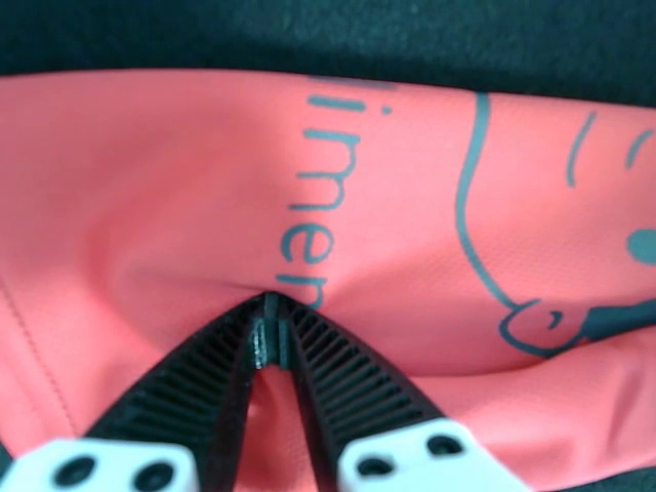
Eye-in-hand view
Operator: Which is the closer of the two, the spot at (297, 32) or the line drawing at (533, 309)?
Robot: The spot at (297, 32) is the nearer one.
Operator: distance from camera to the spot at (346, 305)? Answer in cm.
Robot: 13.3 cm.
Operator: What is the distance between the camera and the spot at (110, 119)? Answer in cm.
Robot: Maybe 11.3 cm.
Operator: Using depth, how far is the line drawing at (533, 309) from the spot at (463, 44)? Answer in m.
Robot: I get 0.077 m.
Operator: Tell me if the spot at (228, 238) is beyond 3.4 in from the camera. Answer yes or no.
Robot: Yes.
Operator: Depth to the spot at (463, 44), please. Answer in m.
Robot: Estimated at 0.121 m.
